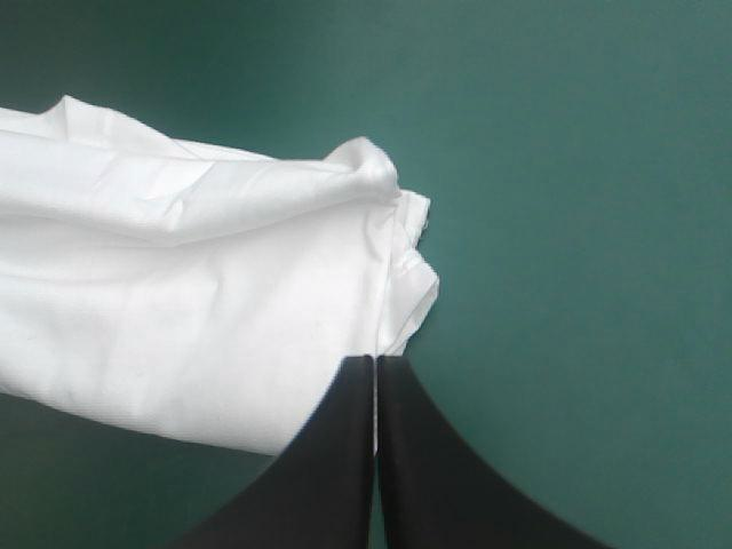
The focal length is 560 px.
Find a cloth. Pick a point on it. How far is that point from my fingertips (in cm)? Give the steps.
Where the fingertips would meet: pixel (370, 396), depth ≈ 12.2 cm
Cloth: pixel (191, 286), depth ≈ 28.6 cm
Ahead = object depth - fingertip depth = 28.6 - 12.2 = 16.4 cm
Right of the fingertips ≈ -8.9 cm
Down from the fingertips ≈ -1.3 cm
Total distance = √(ahead² + right² + down²) = √(16.4² + (-8.9)² + (-1.3)²) = 18.7 cm
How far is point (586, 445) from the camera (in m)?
0.268
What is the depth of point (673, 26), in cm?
33.1
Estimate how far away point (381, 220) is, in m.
0.290
